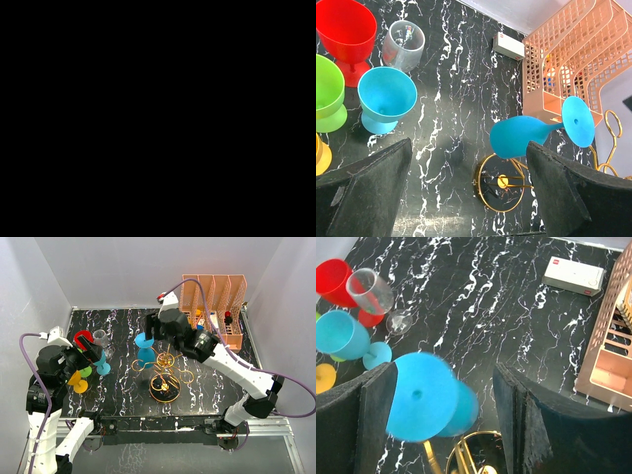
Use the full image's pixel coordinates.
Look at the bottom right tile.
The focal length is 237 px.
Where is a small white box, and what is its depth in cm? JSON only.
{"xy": [574, 275], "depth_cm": 50.5}
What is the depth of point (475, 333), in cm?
53.7
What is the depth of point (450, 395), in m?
0.199
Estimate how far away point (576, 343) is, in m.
0.489
